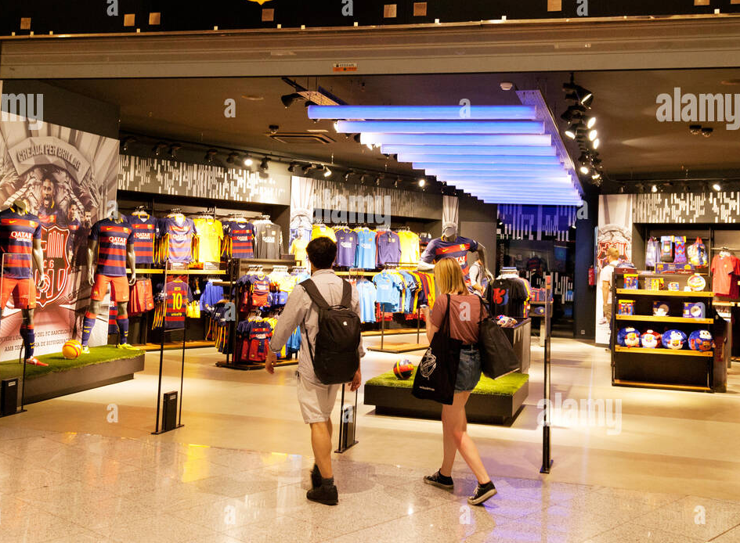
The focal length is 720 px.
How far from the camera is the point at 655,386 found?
30.7 feet

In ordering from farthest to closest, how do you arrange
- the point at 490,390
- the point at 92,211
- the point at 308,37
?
the point at 92,211 > the point at 490,390 > the point at 308,37

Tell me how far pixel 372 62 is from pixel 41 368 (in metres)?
4.34

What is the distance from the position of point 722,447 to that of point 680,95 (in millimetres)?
4004

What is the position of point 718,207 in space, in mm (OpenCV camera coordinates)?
(6366, -1174, 13283)

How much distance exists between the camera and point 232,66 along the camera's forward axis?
17.5 feet

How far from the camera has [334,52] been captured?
5.16 m

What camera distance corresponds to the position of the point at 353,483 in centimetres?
448

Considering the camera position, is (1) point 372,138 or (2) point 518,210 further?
(2) point 518,210

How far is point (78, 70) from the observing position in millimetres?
5591

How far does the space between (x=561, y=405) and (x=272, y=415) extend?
3106mm

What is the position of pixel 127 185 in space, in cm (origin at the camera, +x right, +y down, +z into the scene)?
(-361, -129, 1051)

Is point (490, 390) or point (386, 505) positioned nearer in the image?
point (386, 505)

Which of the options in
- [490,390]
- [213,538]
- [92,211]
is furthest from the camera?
[92,211]

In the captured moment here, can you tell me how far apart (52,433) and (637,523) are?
163 inches

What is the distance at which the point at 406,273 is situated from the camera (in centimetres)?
1278

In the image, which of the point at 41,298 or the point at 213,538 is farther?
the point at 41,298

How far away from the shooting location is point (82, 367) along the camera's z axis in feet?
23.9

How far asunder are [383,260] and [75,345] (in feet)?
23.3

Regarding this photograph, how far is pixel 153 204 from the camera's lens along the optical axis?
1138cm

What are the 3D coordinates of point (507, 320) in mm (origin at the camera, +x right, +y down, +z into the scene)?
(1398, 494, 7360)

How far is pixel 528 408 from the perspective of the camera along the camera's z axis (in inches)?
295

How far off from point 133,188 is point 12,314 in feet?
12.7
